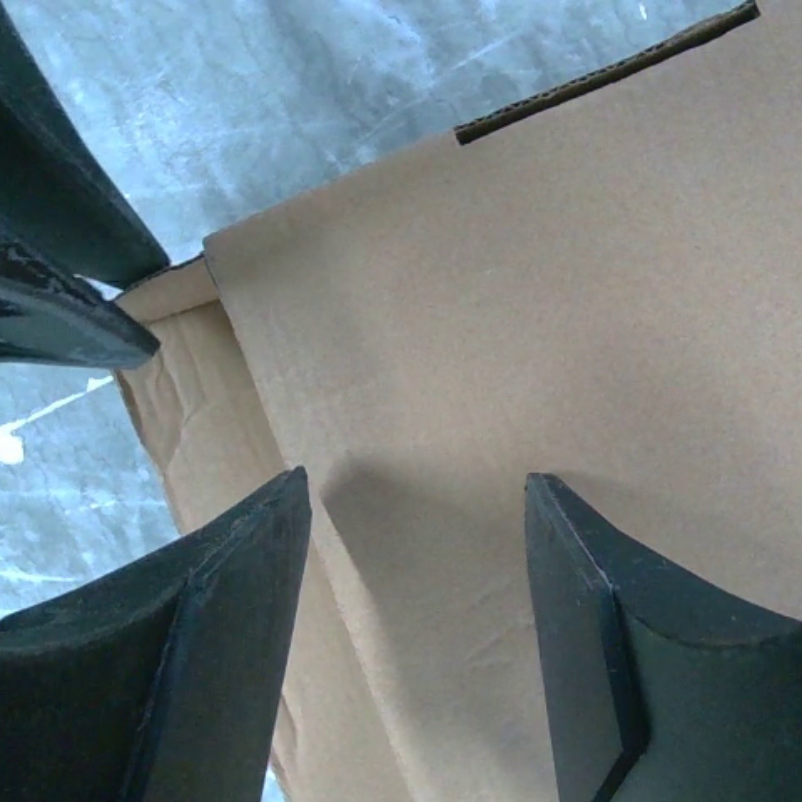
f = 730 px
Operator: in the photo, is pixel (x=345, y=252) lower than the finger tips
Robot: No
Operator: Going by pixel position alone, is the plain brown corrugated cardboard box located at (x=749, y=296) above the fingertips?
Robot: Yes
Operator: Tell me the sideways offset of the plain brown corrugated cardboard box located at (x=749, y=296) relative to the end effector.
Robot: Right: 63 mm
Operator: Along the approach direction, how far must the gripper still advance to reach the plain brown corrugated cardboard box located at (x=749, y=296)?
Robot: 21 mm
